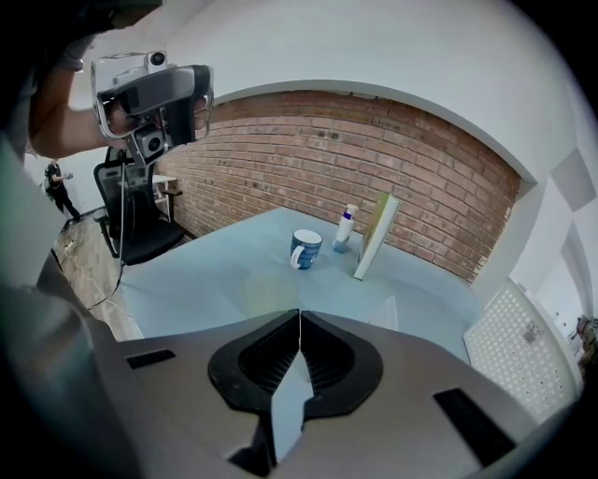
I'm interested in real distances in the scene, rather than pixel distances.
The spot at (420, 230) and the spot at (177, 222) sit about 260.8 centimetres from each other.
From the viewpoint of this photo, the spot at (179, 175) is 125.8 centimetres away.
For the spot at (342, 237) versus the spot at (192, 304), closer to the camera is the spot at (192, 304).
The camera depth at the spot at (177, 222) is 166.0 centimetres.
